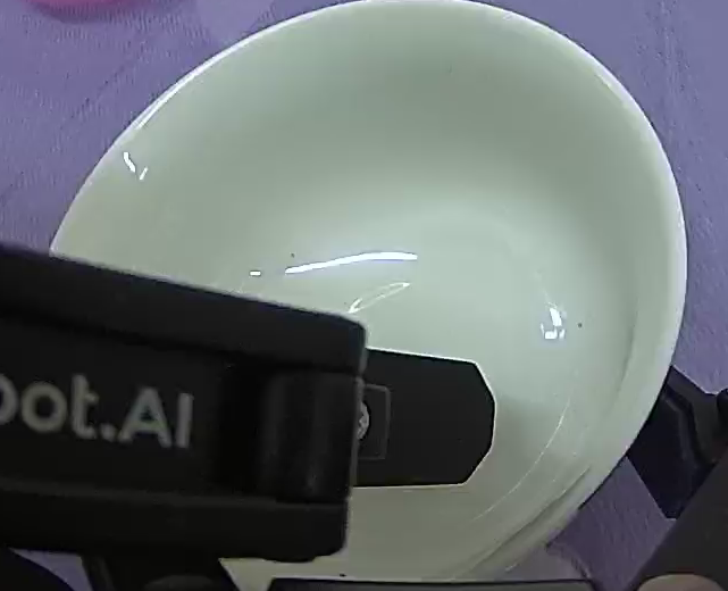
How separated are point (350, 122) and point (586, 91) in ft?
0.146

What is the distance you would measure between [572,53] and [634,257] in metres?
0.029

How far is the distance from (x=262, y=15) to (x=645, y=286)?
0.661ft

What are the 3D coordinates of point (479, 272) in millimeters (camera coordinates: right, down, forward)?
(19, -4, 139)

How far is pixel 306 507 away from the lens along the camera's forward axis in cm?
6.7

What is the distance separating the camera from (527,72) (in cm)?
11.8

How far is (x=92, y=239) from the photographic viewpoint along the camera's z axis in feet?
0.447

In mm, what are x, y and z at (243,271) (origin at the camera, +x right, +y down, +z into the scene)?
(-22, -4, 151)

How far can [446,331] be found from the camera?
14.1 cm

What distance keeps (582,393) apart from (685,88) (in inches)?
5.54

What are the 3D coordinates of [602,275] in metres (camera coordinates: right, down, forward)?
(0.034, -0.002, 0.118)

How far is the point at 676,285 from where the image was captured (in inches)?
3.49

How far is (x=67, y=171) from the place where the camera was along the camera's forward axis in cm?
23.6

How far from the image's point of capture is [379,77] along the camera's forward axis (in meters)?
0.133

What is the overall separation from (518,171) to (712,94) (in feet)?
0.408

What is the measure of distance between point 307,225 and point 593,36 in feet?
0.448

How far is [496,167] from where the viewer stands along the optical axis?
132mm

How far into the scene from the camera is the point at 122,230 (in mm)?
139
